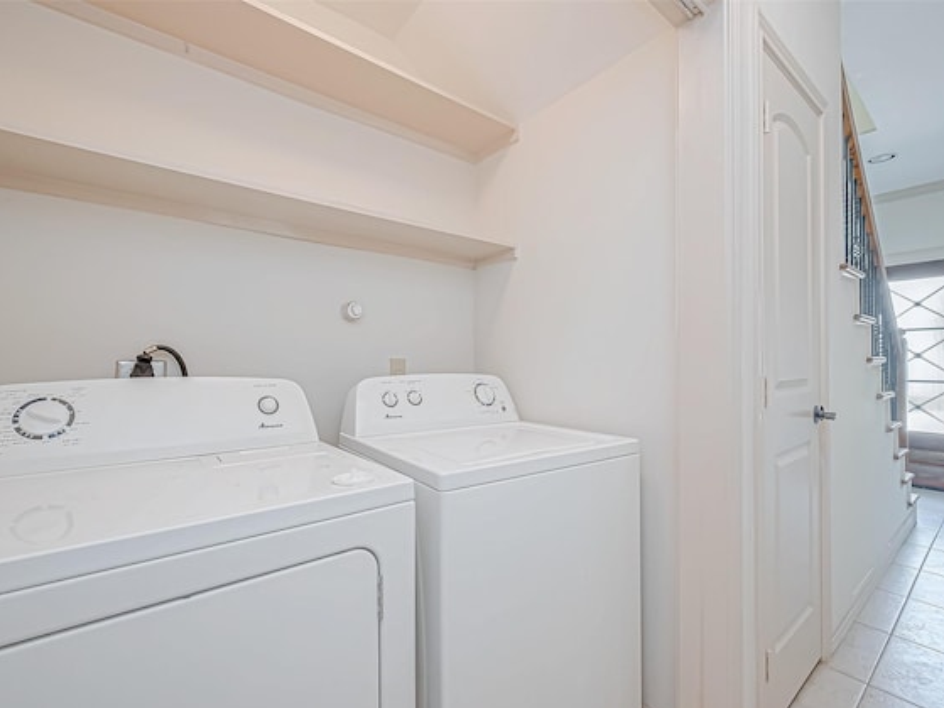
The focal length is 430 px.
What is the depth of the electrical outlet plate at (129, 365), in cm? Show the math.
Endpoints: (114, 368), (167, 368)
Actual span ≈ 14.7 cm
Apparent span = 167 - 114 = 53 px
Distance = focal length * actual span / apparent span = 430 * 14.7 / 53 = 119.3 cm
